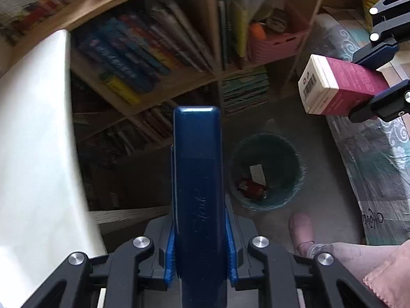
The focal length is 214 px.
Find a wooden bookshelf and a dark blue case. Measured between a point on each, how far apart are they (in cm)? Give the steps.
Wooden bookshelf: pixel (166, 51), depth ≈ 51.0 cm
Dark blue case: pixel (199, 200), depth ≈ 8.0 cm
Gap in the image plane ≈ 30.2 cm
Depth gap = 51.0 - 8.0 = 43.0 cm
Distance = √(gap in the image plane² + depth gap²) = √(30.2² + 43.0²) = 52.5 cm
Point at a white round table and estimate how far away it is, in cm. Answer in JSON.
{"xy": [17, 158], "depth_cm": 18.7}
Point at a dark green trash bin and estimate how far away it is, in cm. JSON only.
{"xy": [290, 153], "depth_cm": 64.4}
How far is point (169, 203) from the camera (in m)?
0.896
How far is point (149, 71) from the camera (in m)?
0.541
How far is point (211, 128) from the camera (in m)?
0.084
